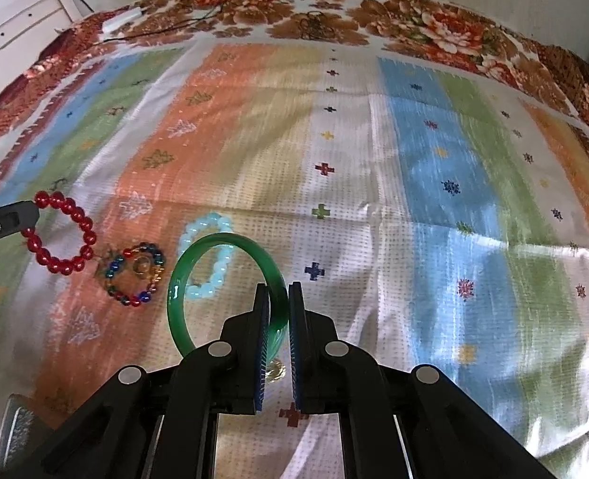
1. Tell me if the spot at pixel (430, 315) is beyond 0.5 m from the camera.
no
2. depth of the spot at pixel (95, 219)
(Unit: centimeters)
26.0
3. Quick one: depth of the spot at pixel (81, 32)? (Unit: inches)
22.9
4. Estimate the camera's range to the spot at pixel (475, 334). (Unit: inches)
8.1
